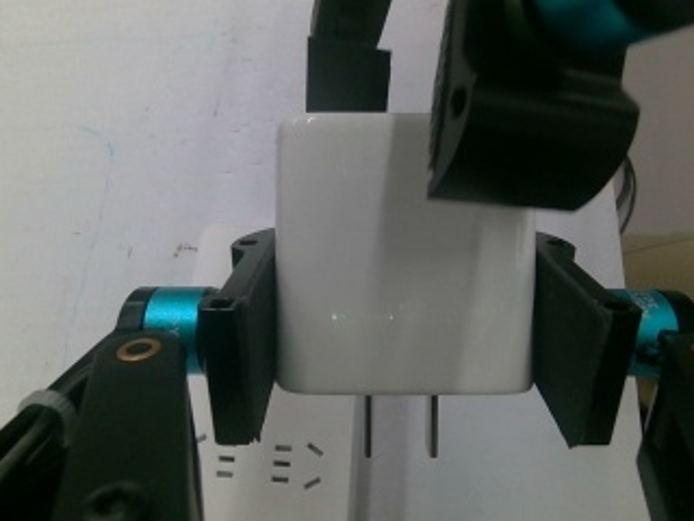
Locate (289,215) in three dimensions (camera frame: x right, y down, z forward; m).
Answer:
(-0.011, -0.008, 0.088)

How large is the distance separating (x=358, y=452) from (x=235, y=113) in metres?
0.215

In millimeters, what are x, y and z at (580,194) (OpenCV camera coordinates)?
(38, -11, 76)

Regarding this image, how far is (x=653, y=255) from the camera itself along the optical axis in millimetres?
370

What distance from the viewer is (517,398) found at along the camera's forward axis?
0.748ft

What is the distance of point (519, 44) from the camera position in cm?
6.9

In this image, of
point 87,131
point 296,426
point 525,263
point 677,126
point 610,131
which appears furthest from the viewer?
point 677,126

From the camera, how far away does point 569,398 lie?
8.0cm

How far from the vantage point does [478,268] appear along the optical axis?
0.088m

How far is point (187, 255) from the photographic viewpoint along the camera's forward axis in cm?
27.5

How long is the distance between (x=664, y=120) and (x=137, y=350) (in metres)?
1.208

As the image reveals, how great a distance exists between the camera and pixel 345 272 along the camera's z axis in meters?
0.088

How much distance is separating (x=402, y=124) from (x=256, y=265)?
37 mm

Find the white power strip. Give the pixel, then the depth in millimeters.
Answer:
(254, 461), 207 millimeters

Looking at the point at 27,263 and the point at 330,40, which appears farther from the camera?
the point at 27,263

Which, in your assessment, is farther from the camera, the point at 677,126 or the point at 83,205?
the point at 677,126

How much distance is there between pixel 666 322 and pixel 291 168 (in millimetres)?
71

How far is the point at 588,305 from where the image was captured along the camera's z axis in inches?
2.92

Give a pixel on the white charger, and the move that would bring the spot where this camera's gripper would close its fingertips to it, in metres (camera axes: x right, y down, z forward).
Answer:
(400, 270), offset (-0.002, -0.006, -0.025)
